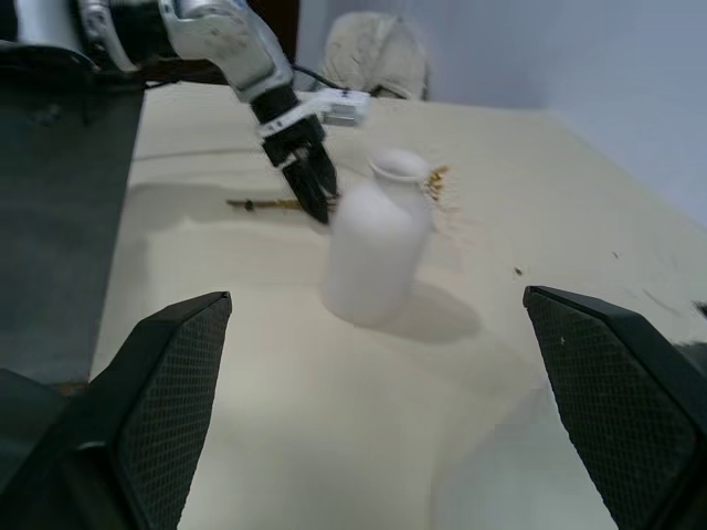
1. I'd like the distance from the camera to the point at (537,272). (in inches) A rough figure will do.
18
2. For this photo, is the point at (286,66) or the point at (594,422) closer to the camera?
point at (594,422)
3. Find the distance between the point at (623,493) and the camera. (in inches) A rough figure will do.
3
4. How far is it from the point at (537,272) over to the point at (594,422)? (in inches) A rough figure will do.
16
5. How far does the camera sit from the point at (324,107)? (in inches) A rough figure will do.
16
